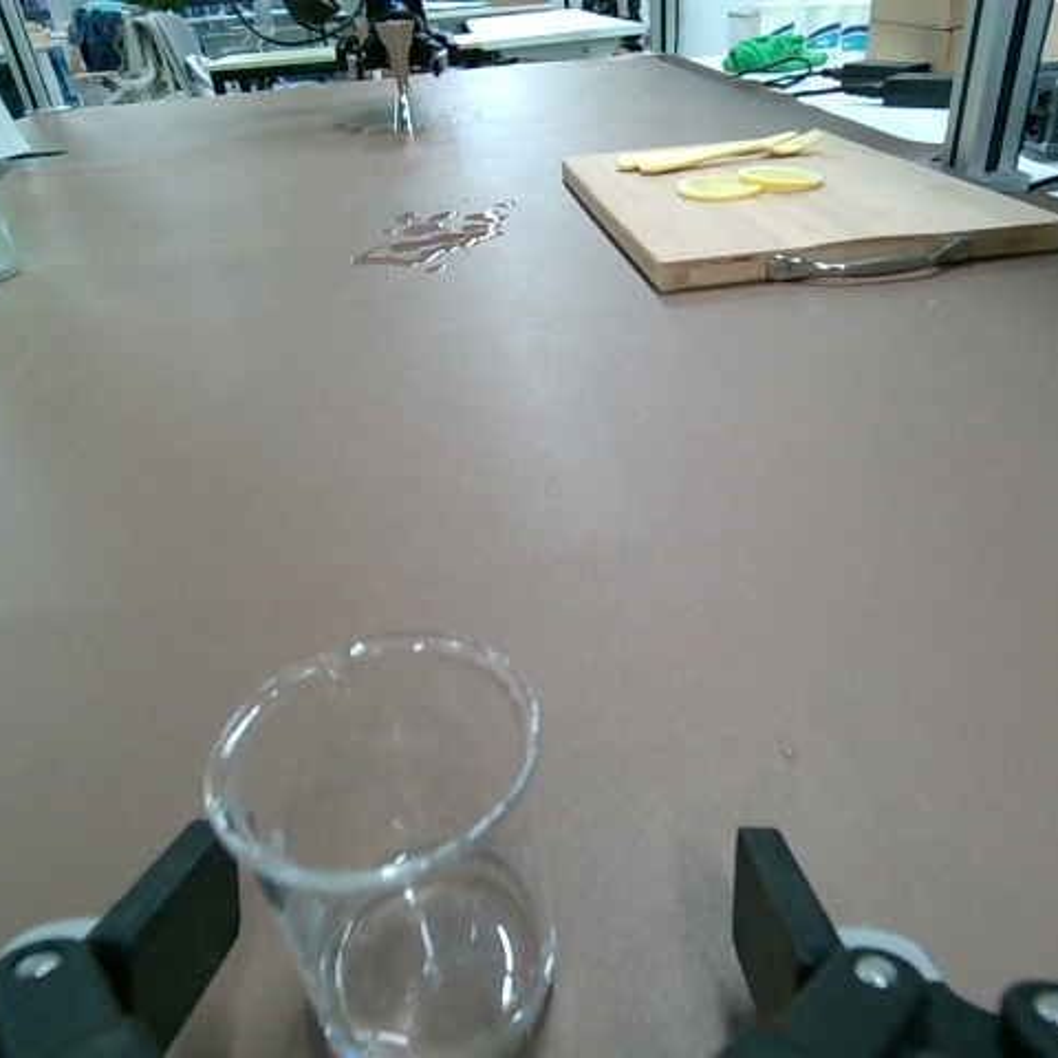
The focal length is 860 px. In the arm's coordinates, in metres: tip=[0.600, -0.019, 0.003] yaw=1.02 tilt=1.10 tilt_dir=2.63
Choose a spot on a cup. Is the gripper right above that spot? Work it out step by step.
Cup: pixel (371, 776)
Spot straight below the gripper: (500, 875)
Gap right in the picture ≈ -0.029 m
Gap up in the picture ≈ 0.024 m
Picture right, in the arm's axes = (cos(yaw), sin(yaw)) = (cos(1.02), sin(1.02)) = (0.523, 0.852)
Picture up, in the arm's axes = (-sin(yaw), cos(yaw)) = (-0.852, 0.523)
Move = gap right · picture right + gap up · picture up = -0.029 · (0.523, 0.852) + 0.024 · (-0.852, 0.523) = (-0.036, -0.012) m
New position = tip + move = (0.600, -0.019) + (-0.036, -0.012) = (0.564, -0.031) m
Distance to move = √((-0.036)² + (-0.012)²) = 0.038 m
Lined up (within 0.02 m)? 0.038 ≥ 0.02, so no
